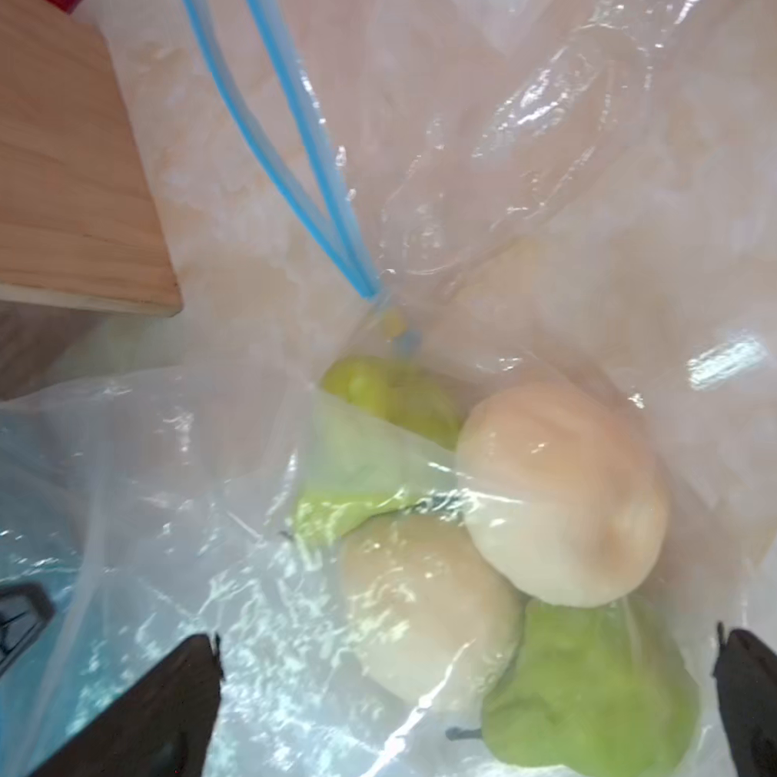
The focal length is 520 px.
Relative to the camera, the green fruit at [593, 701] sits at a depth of 7 in.
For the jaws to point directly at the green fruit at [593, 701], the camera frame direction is down.
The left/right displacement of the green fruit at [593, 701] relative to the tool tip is 2 in to the right.
